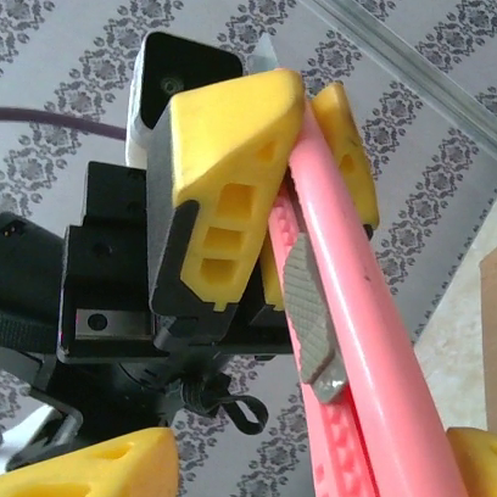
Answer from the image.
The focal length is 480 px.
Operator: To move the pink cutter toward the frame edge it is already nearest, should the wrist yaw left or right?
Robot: Left
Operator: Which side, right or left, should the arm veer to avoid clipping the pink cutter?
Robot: Left
